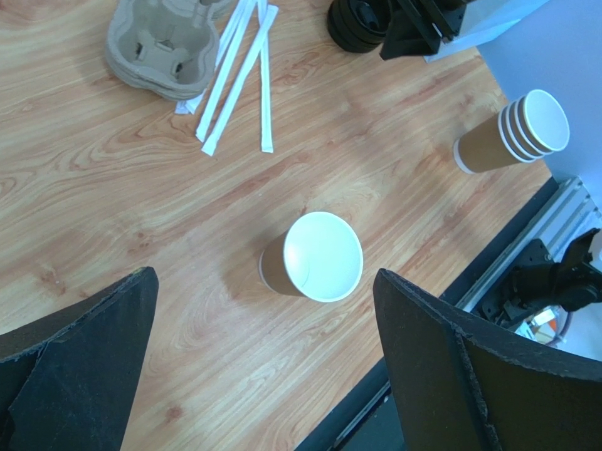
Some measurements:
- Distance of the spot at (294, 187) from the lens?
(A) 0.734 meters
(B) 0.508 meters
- B
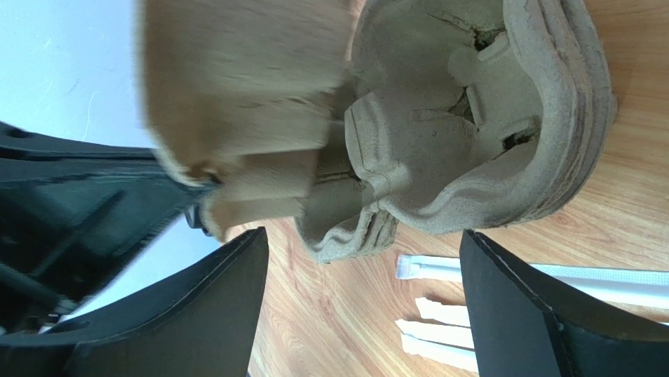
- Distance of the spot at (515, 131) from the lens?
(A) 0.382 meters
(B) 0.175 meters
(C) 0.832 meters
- B
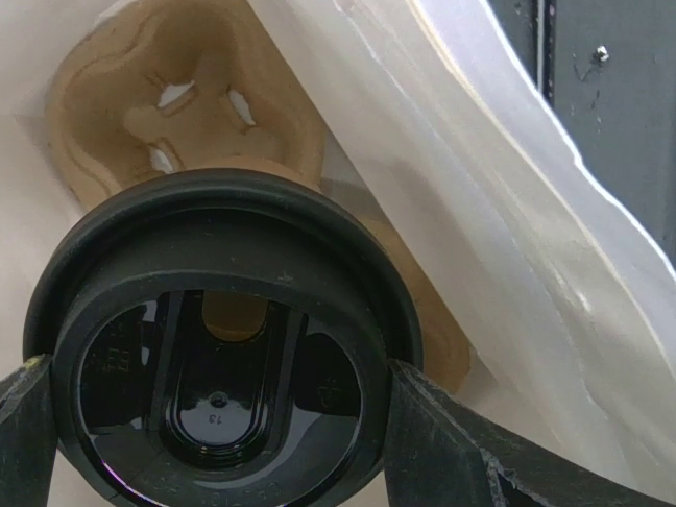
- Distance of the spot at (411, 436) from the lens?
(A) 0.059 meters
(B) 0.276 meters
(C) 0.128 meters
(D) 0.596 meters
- C
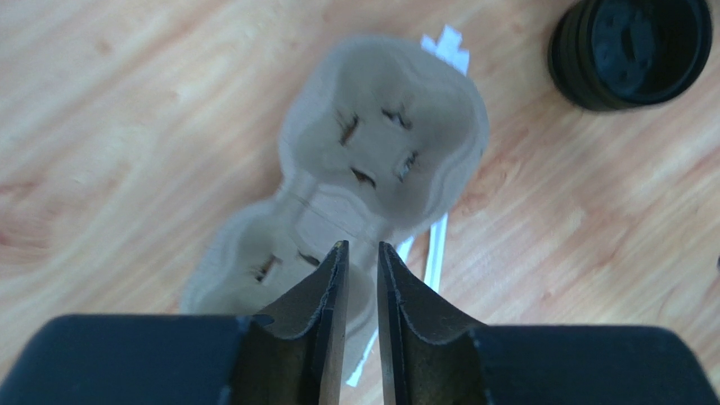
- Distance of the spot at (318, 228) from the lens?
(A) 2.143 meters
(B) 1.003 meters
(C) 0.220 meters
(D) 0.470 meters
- C
